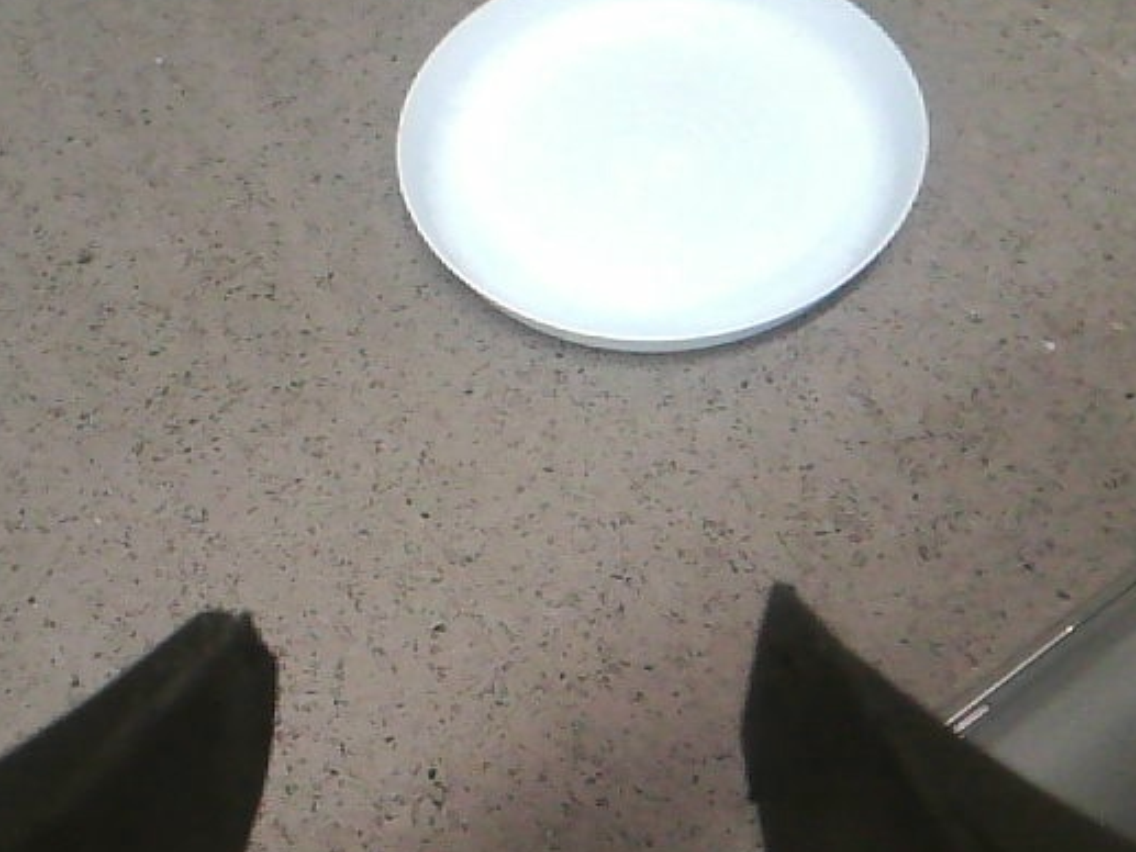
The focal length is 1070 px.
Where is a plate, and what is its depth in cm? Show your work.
Pixel: (655, 159)
Endpoints: (398, 159), (926, 159)
Apparent span = 926 - 398 = 528 px
Physical span ≈ 18.2 cm
Depth = focal length · physical span / apparent span = 1070 · 18.2 / 528 = 36.9 cm
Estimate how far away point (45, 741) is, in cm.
8.5
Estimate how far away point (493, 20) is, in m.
0.417
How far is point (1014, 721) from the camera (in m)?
0.285
